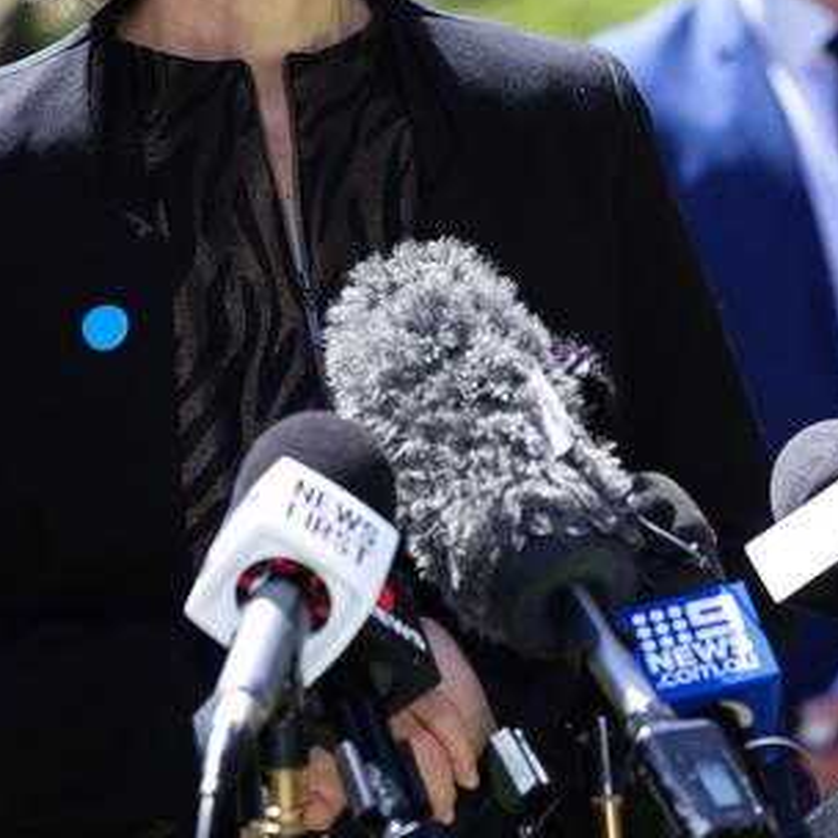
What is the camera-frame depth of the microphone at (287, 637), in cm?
218.8
